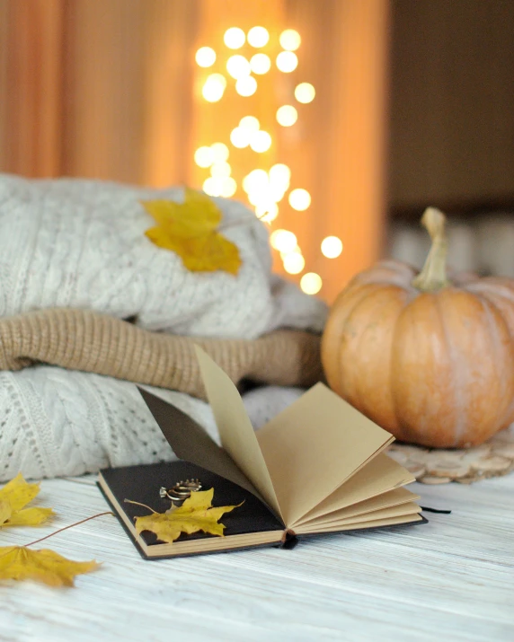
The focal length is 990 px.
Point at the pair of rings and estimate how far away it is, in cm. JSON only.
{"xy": [181, 490], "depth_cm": 70.7}
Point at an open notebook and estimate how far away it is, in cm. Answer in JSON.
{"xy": [269, 471], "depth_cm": 73.3}
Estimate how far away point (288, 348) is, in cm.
96.2
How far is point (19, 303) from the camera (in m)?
0.834
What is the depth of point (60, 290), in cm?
84.6
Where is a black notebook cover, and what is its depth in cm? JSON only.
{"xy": [167, 478], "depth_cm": 74.6}
